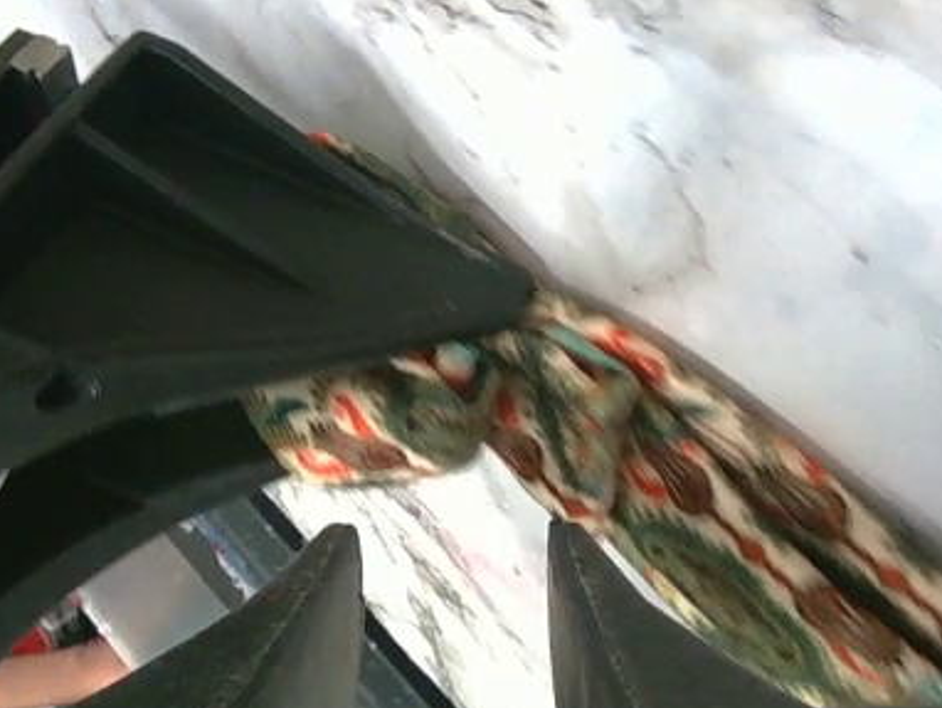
Prompt: How far to the left or right of where the gripper is pointing is the cloth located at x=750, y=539?
Response: Right: 0.049 meters.

